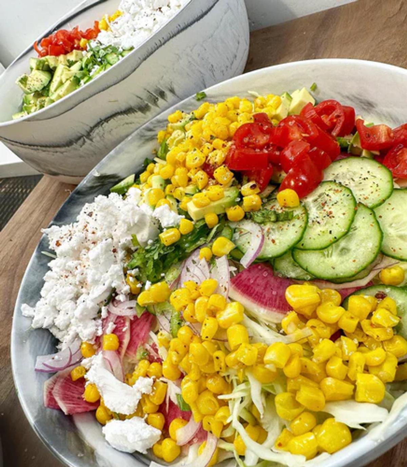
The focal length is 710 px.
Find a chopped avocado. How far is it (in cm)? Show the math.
Position in the image: (214, 204)
Endpoints: (190, 215), (238, 194)
Size in pixels = sqrt((238 - 190)**2 + (215 - 194)**2) = 52 px
Actual size ~ 3.0 cm
Depth = focal length * actual size / size in pixels = 710 * 3.0 / 52 = 41.0 cm
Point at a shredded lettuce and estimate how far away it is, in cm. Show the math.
Position in the image: (356, 413)
Endpoints: (323, 409), (388, 416)
Size in pixels = sqrt((388 - 323)**2 + (416 - 409)**2) = 65 px
Actual size ~ 2.9 cm
Depth = focal length * actual size / size in pixels = 710 * 2.9 / 65 = 31.7 cm
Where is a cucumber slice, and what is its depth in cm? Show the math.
Position in the image: (345, 249)
Endpoints: (309, 272), (379, 227)
Size in pixels = sqrt((379 - 309)**2 + (272 - 227)**2) = 83 px
Actual size ~ 4.2 cm
Depth = focal length * actual size / size in pixels = 710 * 4.2 / 83 = 35.9 cm
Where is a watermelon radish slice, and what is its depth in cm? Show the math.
Position in the image: (261, 292)
Endpoints: (238, 274), (286, 312)
Size in pixels = sqrt((286 - 238)**2 + (312 - 274)**2) = 61 px
Actual size ~ 3.2 cm
Depth = focal length * actual size / size in pixels = 710 * 3.2 / 61 = 37.2 cm
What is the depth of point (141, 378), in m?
0.378
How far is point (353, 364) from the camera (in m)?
0.329
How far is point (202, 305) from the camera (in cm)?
36.6
